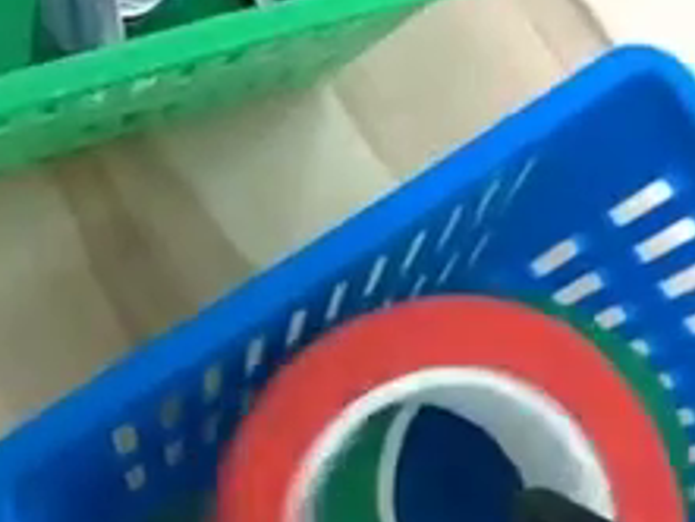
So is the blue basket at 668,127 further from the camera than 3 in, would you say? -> yes
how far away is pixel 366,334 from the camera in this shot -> 4.5 in
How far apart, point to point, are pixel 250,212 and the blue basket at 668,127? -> 3.2 in
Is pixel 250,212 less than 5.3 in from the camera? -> no
